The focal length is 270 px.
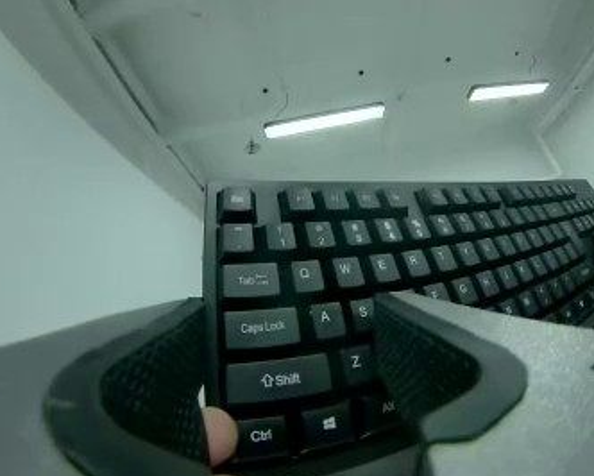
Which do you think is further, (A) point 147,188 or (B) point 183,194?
(B) point 183,194

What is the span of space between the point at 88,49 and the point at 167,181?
1.70m

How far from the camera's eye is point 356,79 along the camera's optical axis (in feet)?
8.62

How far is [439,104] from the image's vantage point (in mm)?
3087

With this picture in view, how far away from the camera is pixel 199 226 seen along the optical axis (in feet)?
11.26

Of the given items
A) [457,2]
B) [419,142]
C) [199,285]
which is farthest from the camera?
[419,142]

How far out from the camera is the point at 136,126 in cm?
239.8

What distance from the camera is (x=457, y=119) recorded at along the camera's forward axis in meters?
3.38

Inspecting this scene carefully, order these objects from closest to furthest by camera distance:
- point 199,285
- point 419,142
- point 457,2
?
point 457,2 < point 199,285 < point 419,142

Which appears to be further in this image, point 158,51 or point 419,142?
point 419,142

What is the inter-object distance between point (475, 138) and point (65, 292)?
508.6cm

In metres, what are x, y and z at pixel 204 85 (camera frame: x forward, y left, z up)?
(2.433, 0.985, 1.574)

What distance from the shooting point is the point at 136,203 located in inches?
82.00

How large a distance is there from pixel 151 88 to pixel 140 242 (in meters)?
1.66

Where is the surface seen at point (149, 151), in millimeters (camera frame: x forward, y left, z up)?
(2634, 1638, 894)

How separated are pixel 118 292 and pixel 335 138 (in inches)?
121.55

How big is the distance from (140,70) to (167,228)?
1643 mm

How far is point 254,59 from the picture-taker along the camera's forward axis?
7.338 feet

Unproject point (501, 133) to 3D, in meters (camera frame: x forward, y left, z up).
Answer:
(3.600, -3.395, 1.523)

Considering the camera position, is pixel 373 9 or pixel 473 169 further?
pixel 473 169

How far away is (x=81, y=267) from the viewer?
1412 millimetres

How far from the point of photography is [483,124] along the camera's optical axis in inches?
139.92

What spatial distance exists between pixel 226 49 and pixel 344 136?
199.8 cm
